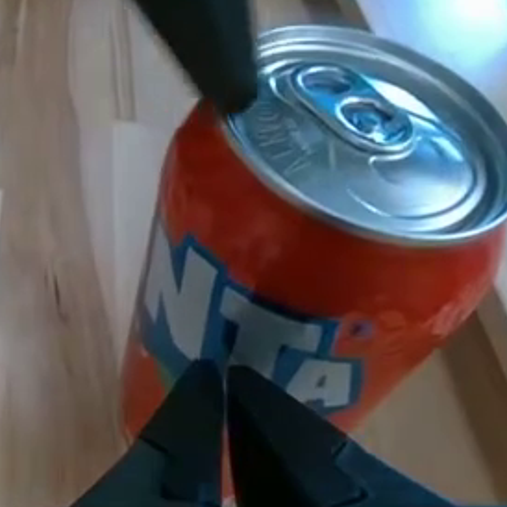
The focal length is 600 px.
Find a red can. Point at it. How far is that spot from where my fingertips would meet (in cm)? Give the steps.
Where the fingertips would meet: at (237, 387), depth ≈ 10.9 cm
Red can: at (339, 198), depth ≈ 9.0 cm
Ahead = object depth − fingertip depth = 9.0 − 10.9 = -1.9 cm
Right of the fingertips ≈ 1.3 cm
Down from the fingertips ≈ -3.1 cm
Straight-line distance = √(ahead² + right² + down²) = √((-1.9)² + 1.3² + (-3.1)²) = 3.9 cm
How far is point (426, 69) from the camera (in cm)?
11.4
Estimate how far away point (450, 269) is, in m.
0.093
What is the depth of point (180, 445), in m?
0.071
